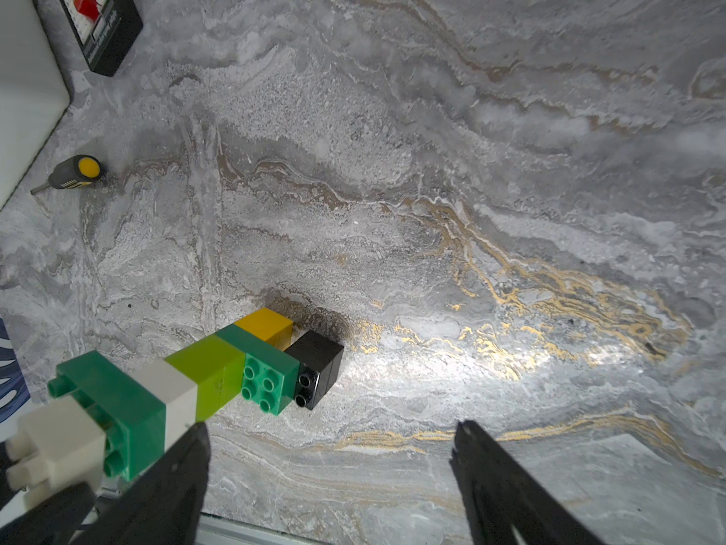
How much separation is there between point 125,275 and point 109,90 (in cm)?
18.2

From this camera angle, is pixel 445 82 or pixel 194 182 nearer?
pixel 445 82

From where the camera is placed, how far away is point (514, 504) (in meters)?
0.070

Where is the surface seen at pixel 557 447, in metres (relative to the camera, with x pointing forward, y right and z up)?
(0.195, 0.116, -0.097)

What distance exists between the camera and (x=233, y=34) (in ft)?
0.713

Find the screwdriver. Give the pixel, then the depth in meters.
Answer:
[74, 171], 0.281 meters

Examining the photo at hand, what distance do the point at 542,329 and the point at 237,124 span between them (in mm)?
250

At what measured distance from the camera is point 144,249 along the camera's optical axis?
306mm

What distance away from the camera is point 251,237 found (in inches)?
9.82

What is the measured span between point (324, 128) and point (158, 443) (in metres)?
0.202

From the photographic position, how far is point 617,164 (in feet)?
0.517

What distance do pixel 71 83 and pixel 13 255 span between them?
1.042 feet

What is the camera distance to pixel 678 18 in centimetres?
14.0

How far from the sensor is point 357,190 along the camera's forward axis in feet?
0.682

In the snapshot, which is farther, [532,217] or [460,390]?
[460,390]

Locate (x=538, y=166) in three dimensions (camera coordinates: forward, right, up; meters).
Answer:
(0.169, 0.092, 0.052)

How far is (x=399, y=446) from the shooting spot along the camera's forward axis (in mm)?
237

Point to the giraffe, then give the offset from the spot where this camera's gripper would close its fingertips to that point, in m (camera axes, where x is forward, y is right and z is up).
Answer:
[206,378], offset (0.080, -0.086, -0.010)

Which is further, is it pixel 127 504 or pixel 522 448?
pixel 522 448
